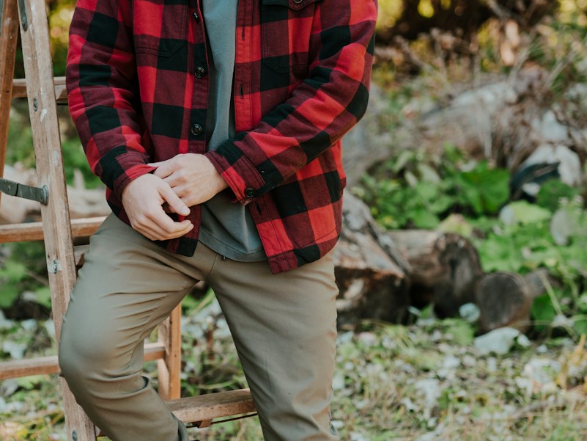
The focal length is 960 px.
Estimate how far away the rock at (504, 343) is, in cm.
416.0
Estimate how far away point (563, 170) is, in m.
5.12
